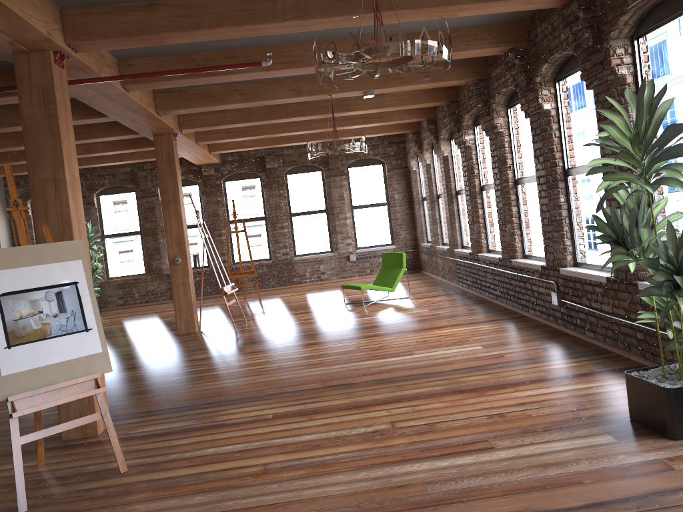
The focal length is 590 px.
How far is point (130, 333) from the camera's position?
9.86 meters

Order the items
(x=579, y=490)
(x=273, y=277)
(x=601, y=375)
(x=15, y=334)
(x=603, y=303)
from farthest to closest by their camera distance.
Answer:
(x=273, y=277) → (x=603, y=303) → (x=601, y=375) → (x=15, y=334) → (x=579, y=490)

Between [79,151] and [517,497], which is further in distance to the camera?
[79,151]

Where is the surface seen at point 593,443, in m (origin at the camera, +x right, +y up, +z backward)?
(1.50, -1.27, -3.51)

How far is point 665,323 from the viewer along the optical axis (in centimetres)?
385

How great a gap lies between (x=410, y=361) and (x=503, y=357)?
904mm

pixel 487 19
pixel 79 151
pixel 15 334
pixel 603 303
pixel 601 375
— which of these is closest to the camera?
pixel 15 334

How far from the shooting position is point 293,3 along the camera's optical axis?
4766 mm

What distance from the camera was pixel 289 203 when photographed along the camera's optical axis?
46.3 ft

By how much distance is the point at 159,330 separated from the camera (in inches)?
385

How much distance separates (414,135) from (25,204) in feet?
29.4

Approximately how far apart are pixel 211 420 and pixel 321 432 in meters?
1.07

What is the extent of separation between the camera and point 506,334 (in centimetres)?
657

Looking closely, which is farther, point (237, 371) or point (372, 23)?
point (237, 371)

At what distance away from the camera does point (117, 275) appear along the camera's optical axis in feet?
45.6

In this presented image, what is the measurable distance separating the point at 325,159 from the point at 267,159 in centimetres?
578

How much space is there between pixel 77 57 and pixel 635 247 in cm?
445

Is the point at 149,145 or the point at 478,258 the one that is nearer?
the point at 478,258

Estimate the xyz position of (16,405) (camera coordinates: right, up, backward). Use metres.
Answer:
(-1.99, -1.08, -3.61)

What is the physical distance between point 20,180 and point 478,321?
1114cm

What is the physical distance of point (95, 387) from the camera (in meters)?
3.94

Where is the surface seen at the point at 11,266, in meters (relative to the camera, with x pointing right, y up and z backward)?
(-2.14, -0.24, -3.84)

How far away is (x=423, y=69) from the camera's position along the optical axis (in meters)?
3.77
